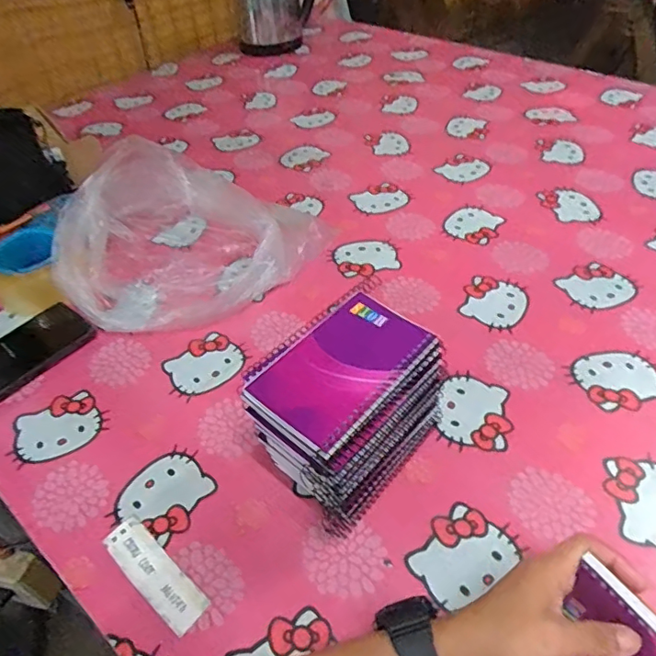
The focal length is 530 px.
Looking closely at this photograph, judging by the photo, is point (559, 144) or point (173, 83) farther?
point (173, 83)

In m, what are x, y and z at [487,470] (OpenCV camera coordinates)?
(0.140, 0.126, 0.466)

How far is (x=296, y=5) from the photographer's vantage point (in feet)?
4.199

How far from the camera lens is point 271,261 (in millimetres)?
638

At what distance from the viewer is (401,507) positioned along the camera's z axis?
446mm

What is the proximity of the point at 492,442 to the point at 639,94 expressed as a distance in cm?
85.0

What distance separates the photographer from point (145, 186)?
712 mm

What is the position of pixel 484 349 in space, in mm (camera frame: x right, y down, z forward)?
(168, 23, 569)

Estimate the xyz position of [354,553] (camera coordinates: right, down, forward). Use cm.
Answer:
(2.1, 18.0, 42.3)

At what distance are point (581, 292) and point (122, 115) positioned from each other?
859mm

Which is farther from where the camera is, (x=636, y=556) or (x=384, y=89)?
(x=384, y=89)

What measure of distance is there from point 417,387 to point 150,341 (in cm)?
32.8

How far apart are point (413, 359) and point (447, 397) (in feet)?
0.458

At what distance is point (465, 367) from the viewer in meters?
0.548

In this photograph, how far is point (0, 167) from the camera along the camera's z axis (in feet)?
2.340

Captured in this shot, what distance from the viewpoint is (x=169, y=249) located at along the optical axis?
70.9 cm

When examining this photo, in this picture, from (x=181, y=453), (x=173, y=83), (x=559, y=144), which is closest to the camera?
(x=181, y=453)

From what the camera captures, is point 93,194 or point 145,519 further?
point 93,194

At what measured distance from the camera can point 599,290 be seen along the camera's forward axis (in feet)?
2.023

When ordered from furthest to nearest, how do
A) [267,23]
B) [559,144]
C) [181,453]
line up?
[267,23] > [559,144] > [181,453]

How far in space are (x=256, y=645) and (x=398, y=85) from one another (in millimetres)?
1027

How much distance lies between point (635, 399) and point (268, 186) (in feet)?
1.808

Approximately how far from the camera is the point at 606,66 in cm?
186.1
